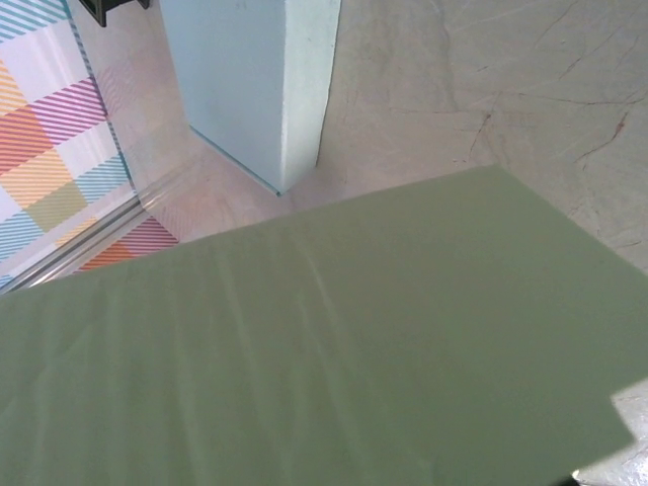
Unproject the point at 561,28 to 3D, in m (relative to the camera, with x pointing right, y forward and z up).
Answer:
(0.094, 0.152, 0.083)

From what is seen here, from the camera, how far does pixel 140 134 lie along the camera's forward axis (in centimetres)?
54.1

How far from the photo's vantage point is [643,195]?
0.562 feet

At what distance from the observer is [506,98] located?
18.3 cm

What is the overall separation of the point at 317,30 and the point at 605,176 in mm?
156

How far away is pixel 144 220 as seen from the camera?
0.85m

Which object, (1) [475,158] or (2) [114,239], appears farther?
(2) [114,239]

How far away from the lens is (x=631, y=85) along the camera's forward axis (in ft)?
0.49

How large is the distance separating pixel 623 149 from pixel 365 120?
136 millimetres

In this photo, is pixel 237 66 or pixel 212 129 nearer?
pixel 237 66

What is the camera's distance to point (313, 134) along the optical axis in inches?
10.83

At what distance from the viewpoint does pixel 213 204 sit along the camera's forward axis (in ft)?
1.72

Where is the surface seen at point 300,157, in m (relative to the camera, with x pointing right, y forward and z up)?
(-0.014, 0.283, 0.062)

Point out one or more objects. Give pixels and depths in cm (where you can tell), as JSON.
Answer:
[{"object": "table", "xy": [385, 324]}, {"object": "pale blue block", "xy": [253, 81], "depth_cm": 23.0}]

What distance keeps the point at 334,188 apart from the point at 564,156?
0.564 ft

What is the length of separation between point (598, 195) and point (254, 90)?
18.9cm

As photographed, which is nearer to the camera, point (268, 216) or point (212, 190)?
point (268, 216)

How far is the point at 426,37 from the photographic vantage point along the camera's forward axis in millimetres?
189
